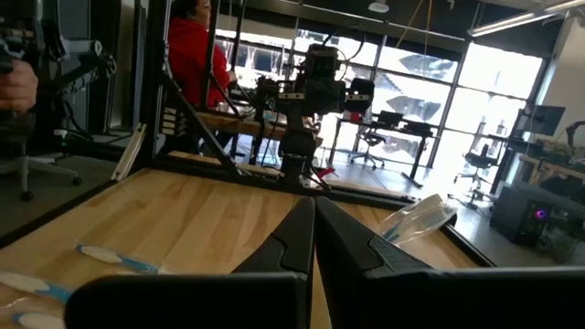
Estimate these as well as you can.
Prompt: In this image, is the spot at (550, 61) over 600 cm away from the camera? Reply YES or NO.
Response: NO

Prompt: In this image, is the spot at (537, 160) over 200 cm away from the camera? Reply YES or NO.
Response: YES

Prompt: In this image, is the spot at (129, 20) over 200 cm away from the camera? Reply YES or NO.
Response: YES

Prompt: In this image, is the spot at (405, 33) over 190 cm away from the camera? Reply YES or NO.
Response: YES

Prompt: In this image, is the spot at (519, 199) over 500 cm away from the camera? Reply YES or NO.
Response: NO

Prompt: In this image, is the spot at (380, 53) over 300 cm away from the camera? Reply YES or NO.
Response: YES

